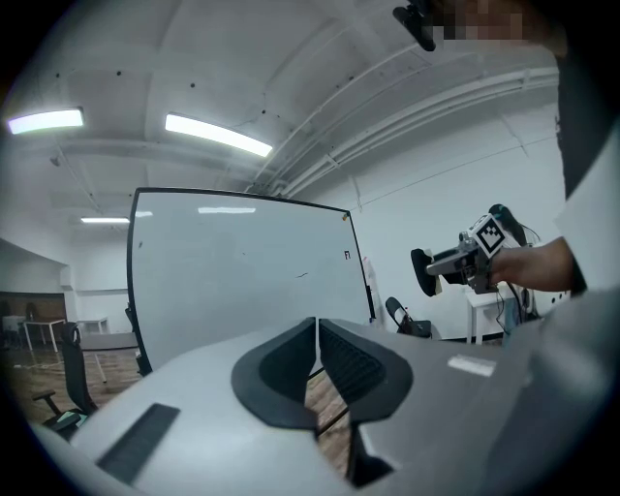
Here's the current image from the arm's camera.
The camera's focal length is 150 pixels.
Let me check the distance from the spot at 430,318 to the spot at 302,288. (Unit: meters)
1.913 m
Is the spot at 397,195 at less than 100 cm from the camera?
no
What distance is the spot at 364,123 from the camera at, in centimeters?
183.0 cm
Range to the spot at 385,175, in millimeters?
1981 mm
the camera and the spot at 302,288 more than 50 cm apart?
yes
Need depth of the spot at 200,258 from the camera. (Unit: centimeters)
45.7 cm
